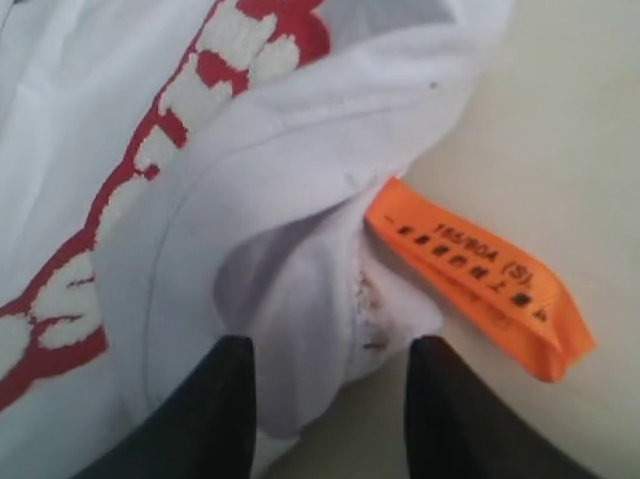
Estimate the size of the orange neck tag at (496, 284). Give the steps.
Real size ≈ 5.6 cm
Edge pixels: (385, 186), (580, 357)
Size in the image = √((580 − 385)² + (357 − 186)²) = 259 px
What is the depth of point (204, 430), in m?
0.083
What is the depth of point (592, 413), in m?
0.127
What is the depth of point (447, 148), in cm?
16.8
